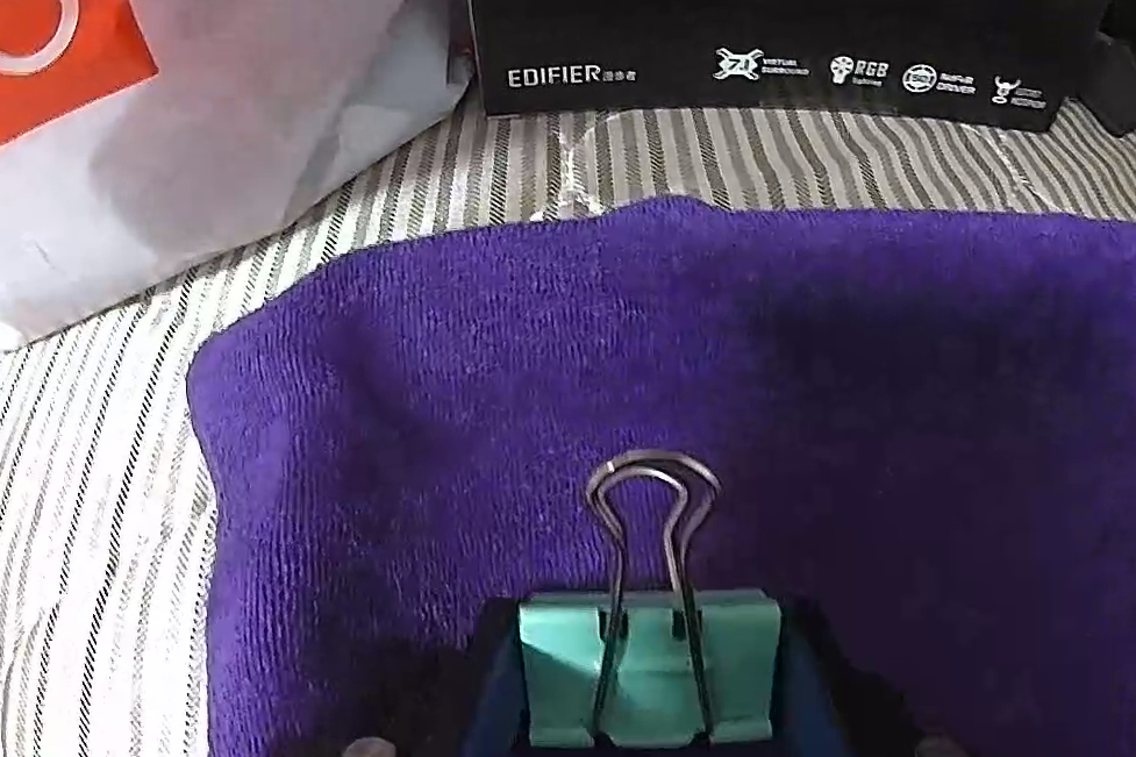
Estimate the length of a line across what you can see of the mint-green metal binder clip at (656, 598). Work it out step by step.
Real size ≈ 3.7 cm
Endpoints: (531, 598), (769, 598)
Size in the image = 769 - 531 = 238 px
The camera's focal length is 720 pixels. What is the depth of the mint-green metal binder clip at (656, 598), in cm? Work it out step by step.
Distance from the camera = focal length · real size / size in the image = 720 · 3.7 / 238 = 11.2 cm
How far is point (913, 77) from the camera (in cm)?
20.7
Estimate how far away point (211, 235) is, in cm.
16.1
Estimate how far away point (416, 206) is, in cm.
18.9
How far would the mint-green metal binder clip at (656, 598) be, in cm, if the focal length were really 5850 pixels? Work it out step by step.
Distance from the camera = focal length · real size / size in the image = 5850 · 3.7 / 238 = 90.9 cm
